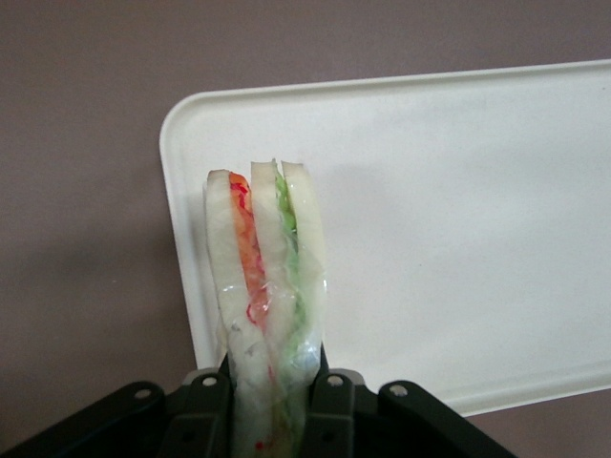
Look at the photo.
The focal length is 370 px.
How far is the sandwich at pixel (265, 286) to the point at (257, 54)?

7.1 inches

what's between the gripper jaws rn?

a wrapped sandwich

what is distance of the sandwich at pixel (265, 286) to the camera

5.6 inches

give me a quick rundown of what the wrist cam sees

A black two-jaw gripper at the bottom of the frame is holding a wrapped sandwich with red and green fillings. Behind it is a white rectangular tray with rounded corners. The tray sits on a plain brownish-grey surface.

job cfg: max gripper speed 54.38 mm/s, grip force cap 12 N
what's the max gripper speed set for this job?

54.38 mm/s

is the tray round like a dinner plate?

No, it's rectangular with rounded corners.

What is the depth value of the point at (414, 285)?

11.4 inches

